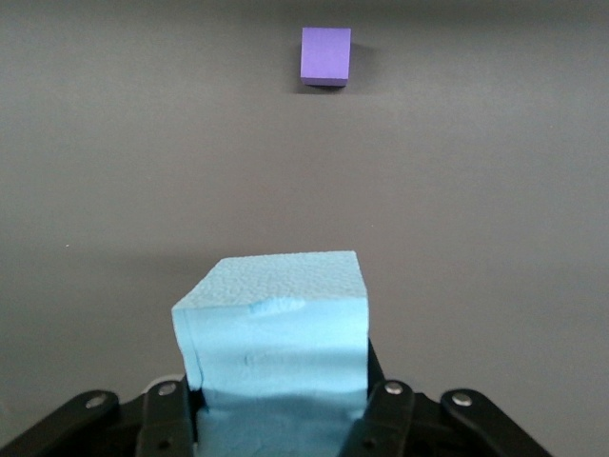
point 306,149 depth (meters)	0.553
point 81,36 depth estimate (meters)	0.539
point 388,268 distance to camera (meters)	0.583
range to point 417,333 (meters)	0.602
camera-nearest of point 388,407 and point 260,195	point 388,407
point 293,235 depth value (meters)	0.581
